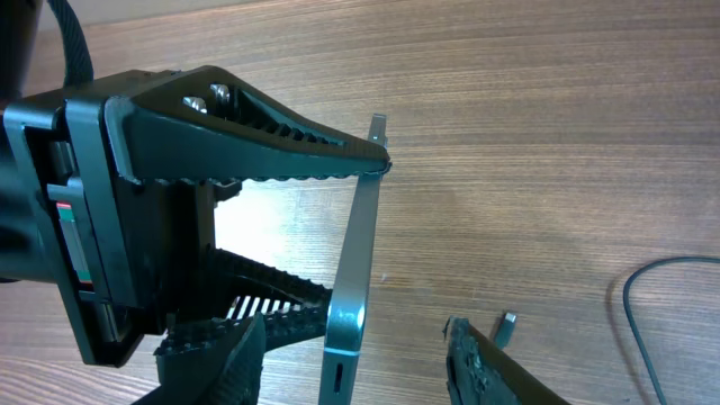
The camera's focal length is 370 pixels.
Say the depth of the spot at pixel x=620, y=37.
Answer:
approximately 0.387 meters
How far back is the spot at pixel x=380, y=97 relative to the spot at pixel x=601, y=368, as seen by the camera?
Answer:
approximately 0.125 meters
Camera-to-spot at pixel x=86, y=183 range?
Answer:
approximately 0.102 meters
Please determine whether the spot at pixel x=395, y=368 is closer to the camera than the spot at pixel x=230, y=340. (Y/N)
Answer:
N
